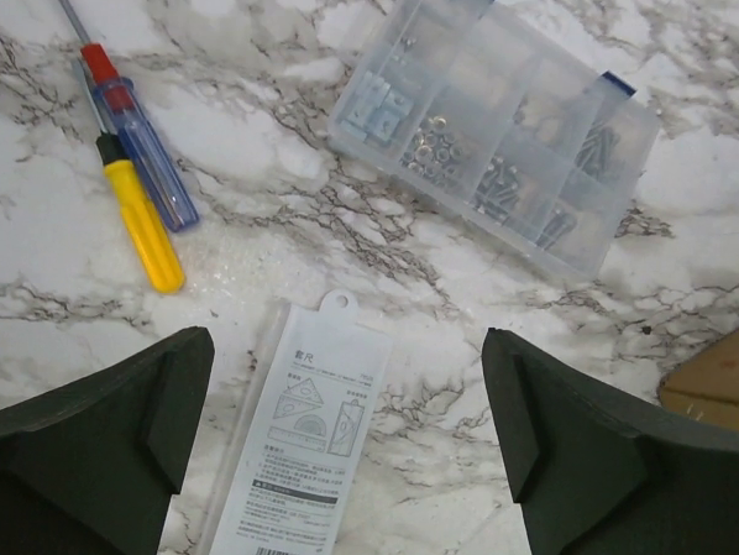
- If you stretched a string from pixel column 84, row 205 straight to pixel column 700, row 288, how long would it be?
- about 45.5 cm
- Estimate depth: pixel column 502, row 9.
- about 32.1 cm
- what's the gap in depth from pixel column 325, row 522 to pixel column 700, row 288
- about 8.0 cm
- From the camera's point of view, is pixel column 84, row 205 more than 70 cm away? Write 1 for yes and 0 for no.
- 0
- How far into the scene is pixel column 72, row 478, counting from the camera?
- about 7.9 cm
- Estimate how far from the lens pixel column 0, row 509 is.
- about 6.4 cm
